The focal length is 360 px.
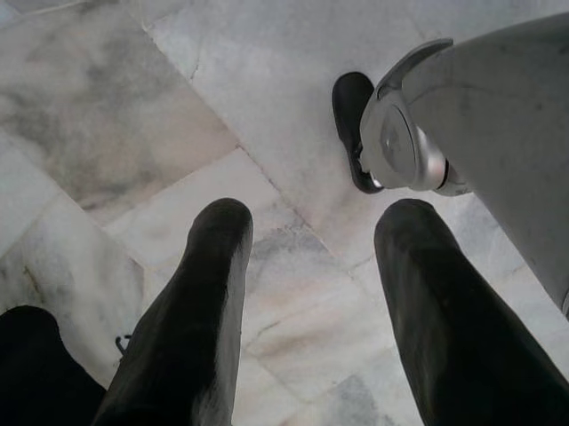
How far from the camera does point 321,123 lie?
56.9 cm

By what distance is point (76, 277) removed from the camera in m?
0.689

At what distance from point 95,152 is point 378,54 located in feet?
1.595

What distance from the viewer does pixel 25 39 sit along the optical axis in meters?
0.555

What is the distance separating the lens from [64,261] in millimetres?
680

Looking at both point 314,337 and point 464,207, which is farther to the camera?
point 314,337

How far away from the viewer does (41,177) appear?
2.059 ft

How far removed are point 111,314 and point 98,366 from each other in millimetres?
145

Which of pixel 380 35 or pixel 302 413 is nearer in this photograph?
pixel 380 35

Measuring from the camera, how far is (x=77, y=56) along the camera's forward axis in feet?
1.831

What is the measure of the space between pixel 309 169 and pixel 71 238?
45.9 cm

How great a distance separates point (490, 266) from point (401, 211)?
0.645 m

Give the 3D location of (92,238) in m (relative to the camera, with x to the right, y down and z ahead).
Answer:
(-0.359, 0.042, 0.658)

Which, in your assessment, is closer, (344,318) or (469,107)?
(469,107)

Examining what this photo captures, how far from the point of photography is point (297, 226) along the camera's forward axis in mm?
626

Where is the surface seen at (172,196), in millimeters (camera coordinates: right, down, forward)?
(-198, -33, 622)

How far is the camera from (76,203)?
63.9 cm
